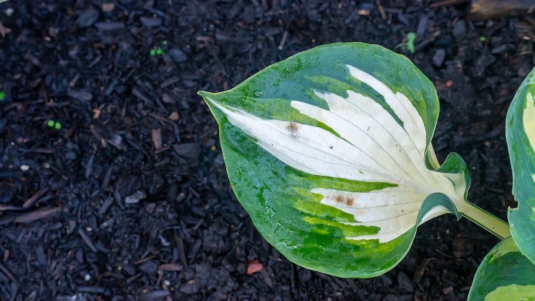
(1) Which is larger when measured along its greatest length, the large variegated leaf at (340, 158) or the wood chip at (37, 215)?
[1] the large variegated leaf [2] the wood chip
Solution: [1]
(2) Would you say the large variegated leaf at (340, 158) is wider than 20 cm?
[1] No [2] Yes
Solution: [1]
(3) Give me the width of the wood chip at (37, 215), please.
Solution: 0.6 cm.
(4) The wood chip at (37, 215) is how far from the camera?
[1] 83.5 cm [2] 12.5 cm [3] 44.3 cm [4] 23.6 cm
Solution: [3]
